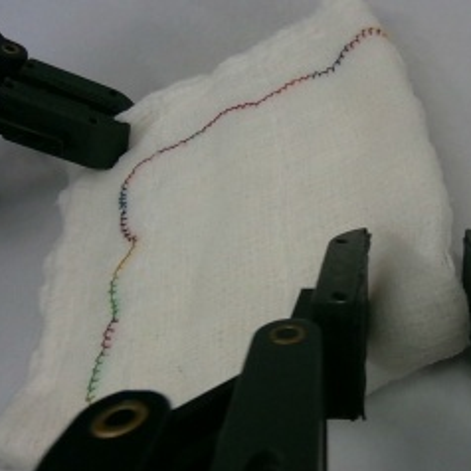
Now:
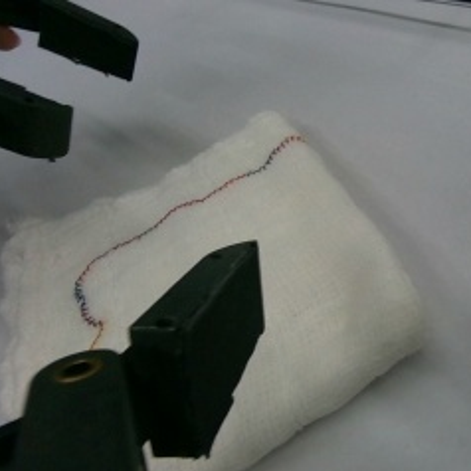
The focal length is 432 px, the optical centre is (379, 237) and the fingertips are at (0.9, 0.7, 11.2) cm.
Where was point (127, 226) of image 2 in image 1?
[175, 127]
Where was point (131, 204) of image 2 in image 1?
[181, 100]
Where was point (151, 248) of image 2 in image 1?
[194, 158]
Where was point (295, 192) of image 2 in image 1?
[362, 110]
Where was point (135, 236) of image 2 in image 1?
[181, 140]
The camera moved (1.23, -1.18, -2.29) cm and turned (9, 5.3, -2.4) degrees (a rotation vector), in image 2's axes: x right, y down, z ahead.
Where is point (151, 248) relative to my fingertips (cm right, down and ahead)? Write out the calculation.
Match in image 1: (194, 158)
Lens distortion: small
With the camera's turn undone = (194, 158) rotated by (-9, -5.3, 2.4) degrees = (151, 216)
Parallax in y = 216 - 248 = -32 px
Pixels from centre = 216 - 237 = -21 px
Depth = (focal length * move down - pixels from centre * move ahead) / parallax = (432 * (-1.18) - (-21) * (-2.29)) / (-32) = (-509.76 - 48.09) / (-32) = -557.85 / (-32) = 17.4 cm
Right of the camera = (x - centre x) * depth / focal length = (151 - 379) * 17.4 / 432 = -9.2 cm
Down from the camera = (y - centre y) * depth / focal length = (248 - 237) * 17.4 / 432 = 0.4 cm
From the fingertips = (right, down, depth) - fingertips = (-9.2, 0.4, 17.4) - (0.9, 0.7, 11.2) = (-10.1, -0.3, 6.2) cm
Between the fingers? no
